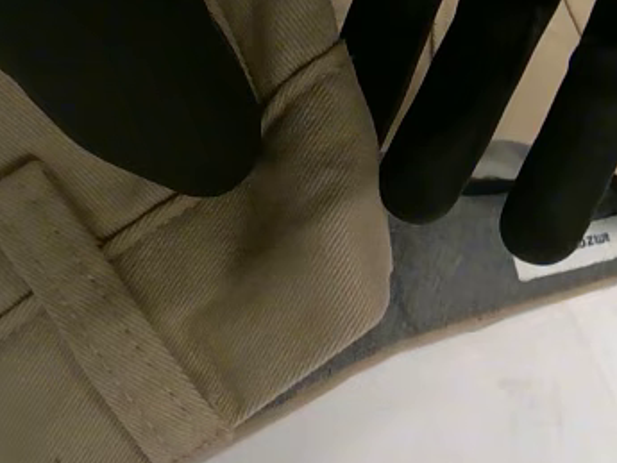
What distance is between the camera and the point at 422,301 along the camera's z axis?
214 mm

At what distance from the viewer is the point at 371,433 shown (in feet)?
0.631

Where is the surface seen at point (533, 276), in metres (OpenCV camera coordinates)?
(0.078, 0.016, 0.242)

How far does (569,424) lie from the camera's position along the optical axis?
0.237 metres

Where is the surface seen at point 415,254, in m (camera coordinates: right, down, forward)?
(0.033, 0.007, 0.215)

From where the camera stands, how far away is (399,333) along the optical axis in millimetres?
208

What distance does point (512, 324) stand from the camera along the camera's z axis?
0.238m

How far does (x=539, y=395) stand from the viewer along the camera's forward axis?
23.4 centimetres

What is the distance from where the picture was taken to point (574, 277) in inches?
10.09

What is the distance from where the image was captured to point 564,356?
0.247 metres

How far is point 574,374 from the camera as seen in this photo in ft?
0.811
